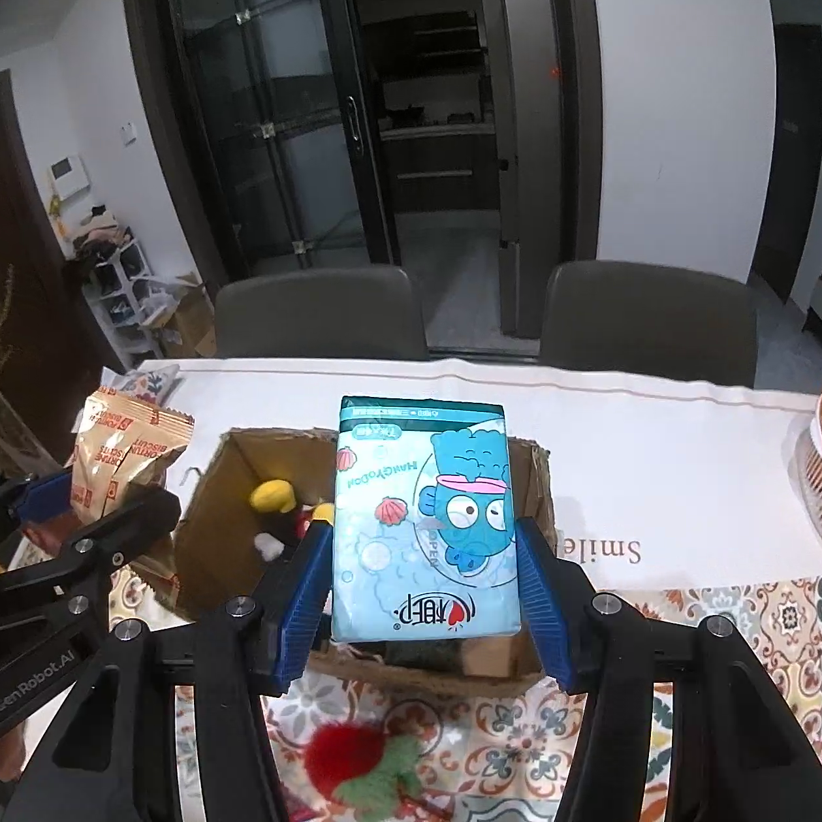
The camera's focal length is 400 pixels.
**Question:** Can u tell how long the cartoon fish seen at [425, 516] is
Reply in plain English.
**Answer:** At full length, the cartoon fish seen at [425, 516] measures close to 1.6 inches.

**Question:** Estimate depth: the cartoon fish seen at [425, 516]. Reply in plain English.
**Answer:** The cartoon fish seen at [425, 516] sits 4.1 inches from the camera.

